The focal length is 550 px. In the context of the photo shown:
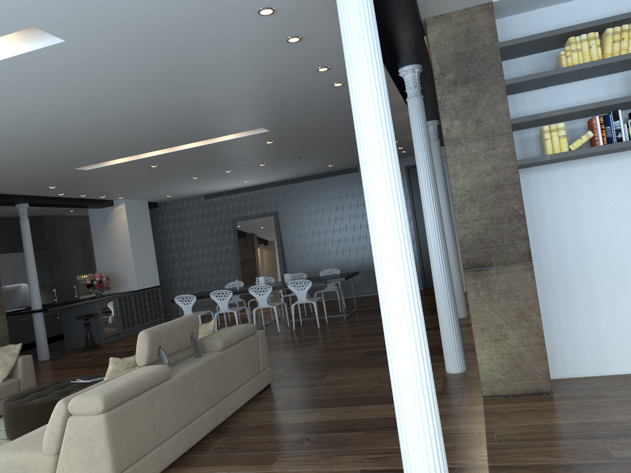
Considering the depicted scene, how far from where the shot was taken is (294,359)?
6771mm

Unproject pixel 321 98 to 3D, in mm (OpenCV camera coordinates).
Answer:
(66, -1561, 6168)

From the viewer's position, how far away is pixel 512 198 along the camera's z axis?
413 cm

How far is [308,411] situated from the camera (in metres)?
4.57

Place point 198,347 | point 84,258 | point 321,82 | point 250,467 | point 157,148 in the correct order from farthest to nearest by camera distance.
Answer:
1. point 84,258
2. point 157,148
3. point 321,82
4. point 198,347
5. point 250,467

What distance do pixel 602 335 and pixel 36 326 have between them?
30.5 ft

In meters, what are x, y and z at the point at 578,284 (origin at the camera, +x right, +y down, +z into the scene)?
(2.12, 0.38, 4.40)

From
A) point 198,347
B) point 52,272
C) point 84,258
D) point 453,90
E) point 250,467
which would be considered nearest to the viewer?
point 250,467

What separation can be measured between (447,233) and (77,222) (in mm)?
10080

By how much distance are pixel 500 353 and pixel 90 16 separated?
370 centimetres

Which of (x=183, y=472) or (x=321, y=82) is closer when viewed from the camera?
(x=183, y=472)

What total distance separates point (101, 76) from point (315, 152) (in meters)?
5.63

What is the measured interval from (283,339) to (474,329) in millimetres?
4597

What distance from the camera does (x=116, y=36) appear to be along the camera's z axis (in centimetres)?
376

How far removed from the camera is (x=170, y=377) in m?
3.93

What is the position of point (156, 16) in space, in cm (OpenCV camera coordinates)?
(-103, -143, 354)

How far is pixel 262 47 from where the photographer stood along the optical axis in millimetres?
4356

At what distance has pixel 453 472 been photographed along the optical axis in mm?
3071

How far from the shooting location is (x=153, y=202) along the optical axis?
13.9 m

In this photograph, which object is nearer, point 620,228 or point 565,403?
point 565,403

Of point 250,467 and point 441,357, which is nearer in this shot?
point 250,467

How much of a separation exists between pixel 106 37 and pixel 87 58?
16.7 inches

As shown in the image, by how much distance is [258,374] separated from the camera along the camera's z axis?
17.4 ft
